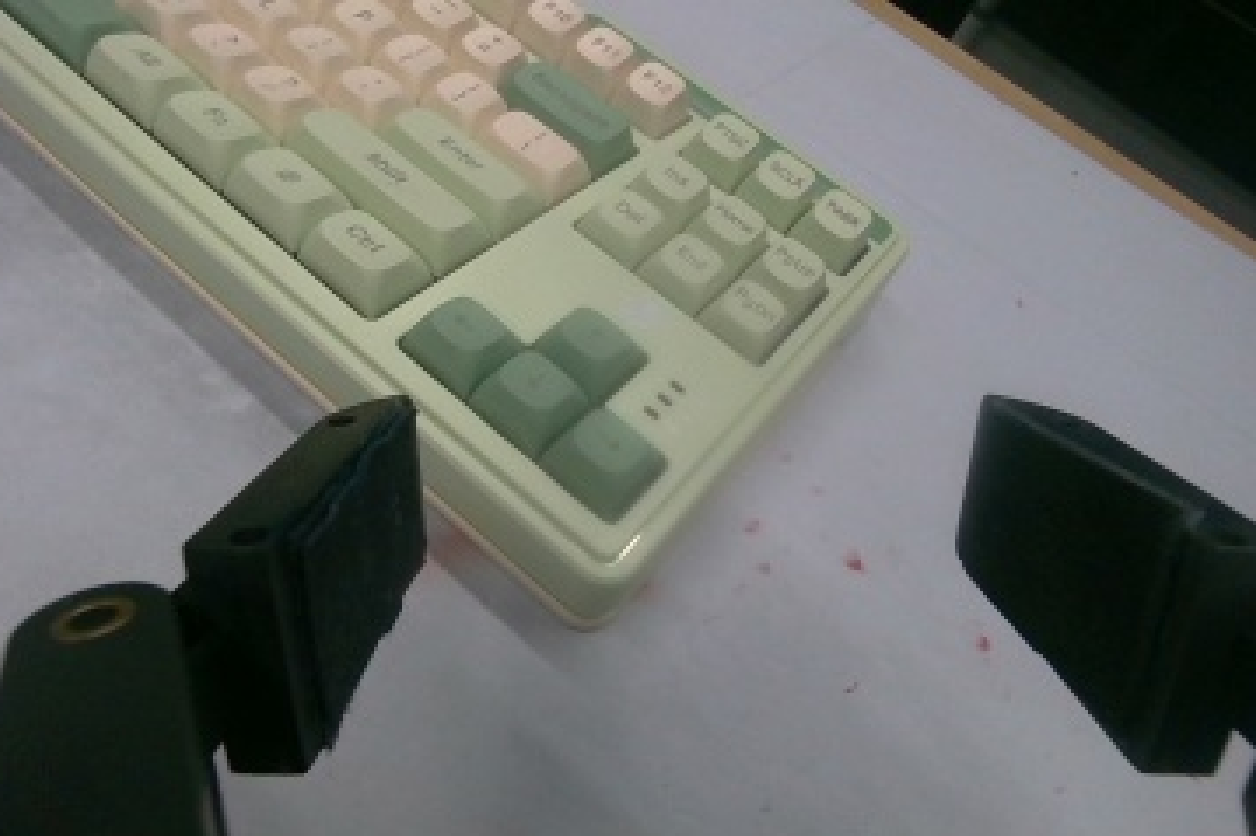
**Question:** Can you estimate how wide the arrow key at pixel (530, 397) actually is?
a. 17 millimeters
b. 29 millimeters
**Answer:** a. 17 millimeters

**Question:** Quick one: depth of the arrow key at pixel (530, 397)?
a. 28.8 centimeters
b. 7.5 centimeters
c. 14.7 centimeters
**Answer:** c. 14.7 centimeters

